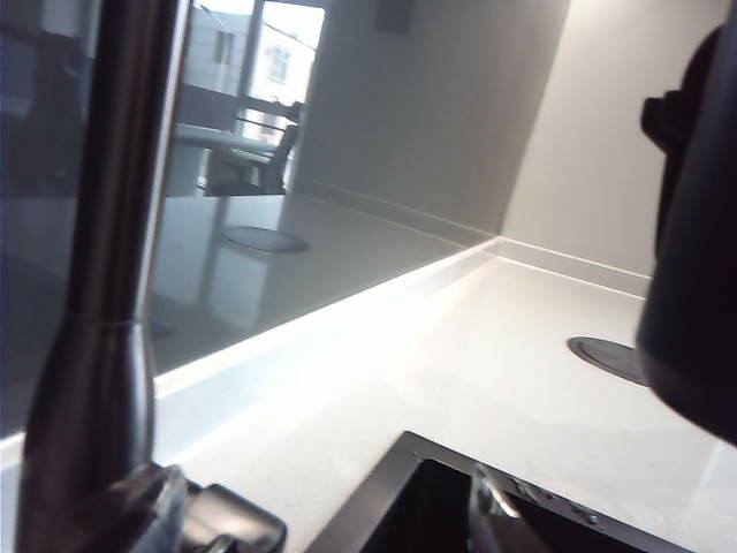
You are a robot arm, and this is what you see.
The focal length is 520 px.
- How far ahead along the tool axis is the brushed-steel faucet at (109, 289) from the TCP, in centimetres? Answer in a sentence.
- In the gripper's forward direction, the gap from the tips to the brushed-steel faucet at (109, 289) measures 7.3 cm.
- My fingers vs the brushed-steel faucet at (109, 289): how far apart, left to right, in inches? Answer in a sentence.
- To line the gripper up with the brushed-steel faucet at (109, 289), it needs to move 2.9 in left.
